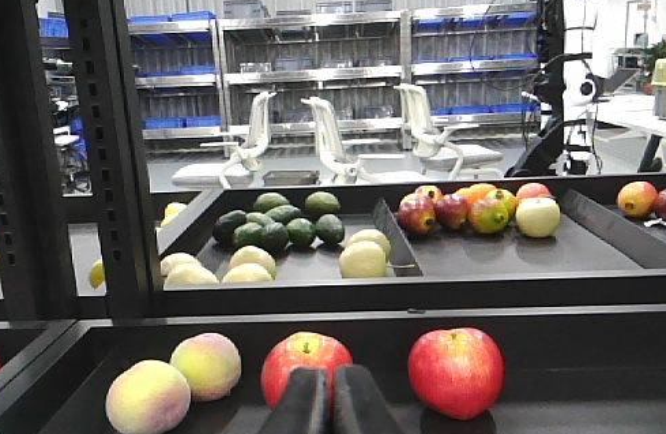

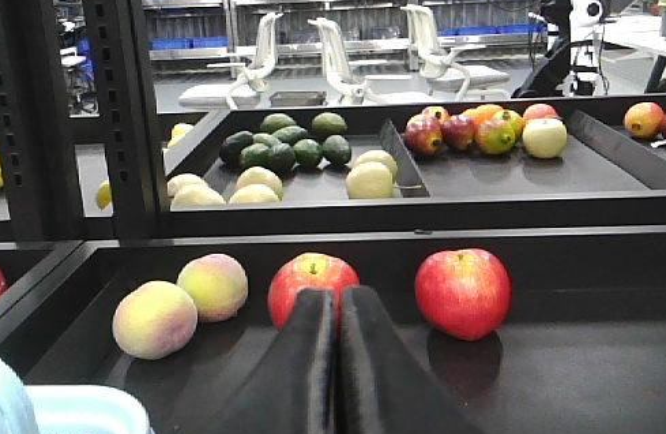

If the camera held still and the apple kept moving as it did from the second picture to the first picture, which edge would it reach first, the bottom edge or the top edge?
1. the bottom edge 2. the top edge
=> 1.
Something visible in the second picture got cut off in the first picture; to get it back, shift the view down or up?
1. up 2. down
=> 2.
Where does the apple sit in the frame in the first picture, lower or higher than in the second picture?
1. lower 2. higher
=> 1.
